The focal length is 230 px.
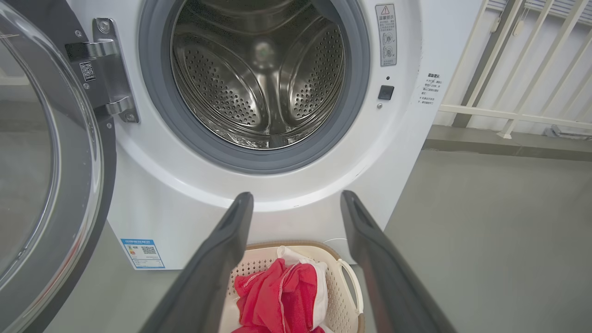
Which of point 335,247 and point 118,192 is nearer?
point 118,192

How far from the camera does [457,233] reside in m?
0.865

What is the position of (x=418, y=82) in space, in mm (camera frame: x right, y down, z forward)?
(198, -152, 360)

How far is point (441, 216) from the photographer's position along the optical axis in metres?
0.941

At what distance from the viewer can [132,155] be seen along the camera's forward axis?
365 millimetres

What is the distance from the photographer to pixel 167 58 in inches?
12.59

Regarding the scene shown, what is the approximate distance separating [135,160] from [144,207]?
99mm

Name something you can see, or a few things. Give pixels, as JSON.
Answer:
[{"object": "door", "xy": [51, 157]}]

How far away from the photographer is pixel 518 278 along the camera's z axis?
2.373 ft

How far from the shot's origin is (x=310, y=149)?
0.444m

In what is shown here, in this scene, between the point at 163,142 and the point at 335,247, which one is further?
the point at 335,247

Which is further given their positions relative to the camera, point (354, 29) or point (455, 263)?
point (455, 263)

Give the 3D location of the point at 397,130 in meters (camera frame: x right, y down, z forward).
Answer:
(0.183, -0.081, 0.403)

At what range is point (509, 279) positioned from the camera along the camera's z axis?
0.713m

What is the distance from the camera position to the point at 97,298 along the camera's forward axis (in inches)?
18.62

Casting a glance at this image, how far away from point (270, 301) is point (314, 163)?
0.956 ft

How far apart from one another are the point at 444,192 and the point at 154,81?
1.249 m

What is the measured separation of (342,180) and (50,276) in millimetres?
457
